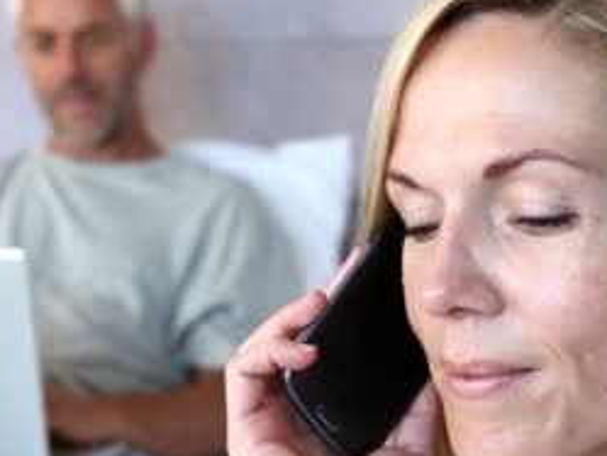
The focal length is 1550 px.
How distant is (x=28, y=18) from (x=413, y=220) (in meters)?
1.42

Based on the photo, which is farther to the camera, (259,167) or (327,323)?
(259,167)

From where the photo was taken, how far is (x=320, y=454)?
1005 millimetres

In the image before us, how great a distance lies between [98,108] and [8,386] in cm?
75

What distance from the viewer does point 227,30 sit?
2.36 metres

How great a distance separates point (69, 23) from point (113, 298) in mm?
435

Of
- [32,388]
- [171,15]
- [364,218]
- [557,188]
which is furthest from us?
[171,15]

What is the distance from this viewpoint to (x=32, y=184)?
2.14 meters

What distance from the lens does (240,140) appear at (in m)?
2.37

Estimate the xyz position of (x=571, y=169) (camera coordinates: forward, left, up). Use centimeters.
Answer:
(85, -15, 3)

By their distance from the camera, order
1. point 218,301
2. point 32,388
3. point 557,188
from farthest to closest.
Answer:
point 218,301 → point 32,388 → point 557,188

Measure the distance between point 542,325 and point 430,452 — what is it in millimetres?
217

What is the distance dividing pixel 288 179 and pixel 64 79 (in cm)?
34

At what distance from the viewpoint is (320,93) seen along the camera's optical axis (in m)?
2.31

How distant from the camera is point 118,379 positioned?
1.94 meters

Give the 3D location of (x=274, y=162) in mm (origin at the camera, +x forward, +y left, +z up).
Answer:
(2207, 42, 93)

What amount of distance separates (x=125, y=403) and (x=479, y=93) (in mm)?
1044

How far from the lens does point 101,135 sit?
2182mm

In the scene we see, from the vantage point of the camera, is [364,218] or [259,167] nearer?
[364,218]

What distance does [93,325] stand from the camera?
1.96 meters

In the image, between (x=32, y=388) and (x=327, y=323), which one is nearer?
(x=327, y=323)

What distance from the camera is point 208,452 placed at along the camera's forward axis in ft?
6.13

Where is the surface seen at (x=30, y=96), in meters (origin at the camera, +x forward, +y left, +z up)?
(2.48, 0.44, 0.21)
